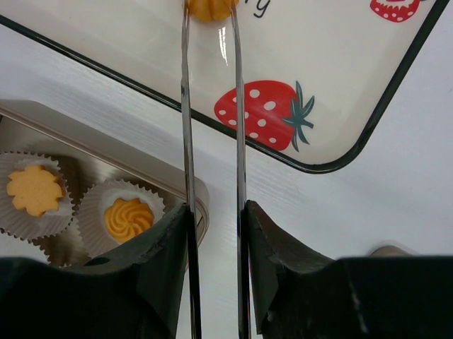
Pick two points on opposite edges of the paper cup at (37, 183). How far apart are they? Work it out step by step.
True size ~ 6.6 cm
Endpoints: (37, 155), (37, 237)
Size in the image = 237 - 155 = 82 px
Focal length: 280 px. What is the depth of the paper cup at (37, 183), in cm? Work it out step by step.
Depth = focal length * true size / size in the image = 280 * 6.6 / 82 = 22.5 cm
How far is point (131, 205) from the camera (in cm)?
23.8
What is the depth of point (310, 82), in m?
0.23
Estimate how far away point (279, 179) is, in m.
0.25
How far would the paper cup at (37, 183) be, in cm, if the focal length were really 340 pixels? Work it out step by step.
Depth = focal length * true size / size in the image = 340 * 6.6 / 82 = 27.4 cm
